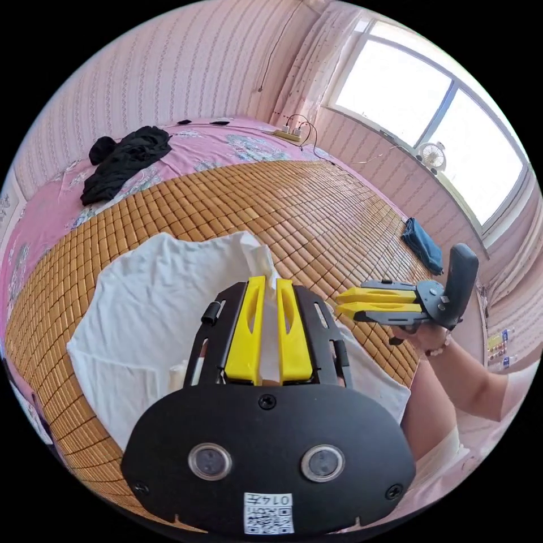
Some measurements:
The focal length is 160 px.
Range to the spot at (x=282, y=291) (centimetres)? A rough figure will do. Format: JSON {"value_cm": 11}
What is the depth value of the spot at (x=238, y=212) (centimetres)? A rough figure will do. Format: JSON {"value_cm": 34}
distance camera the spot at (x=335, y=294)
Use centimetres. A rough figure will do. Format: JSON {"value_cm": 30}
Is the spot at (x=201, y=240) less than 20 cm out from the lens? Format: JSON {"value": false}
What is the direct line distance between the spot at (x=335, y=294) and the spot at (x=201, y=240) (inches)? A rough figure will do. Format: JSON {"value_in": 11}
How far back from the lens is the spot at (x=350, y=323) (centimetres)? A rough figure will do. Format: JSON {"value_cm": 28}
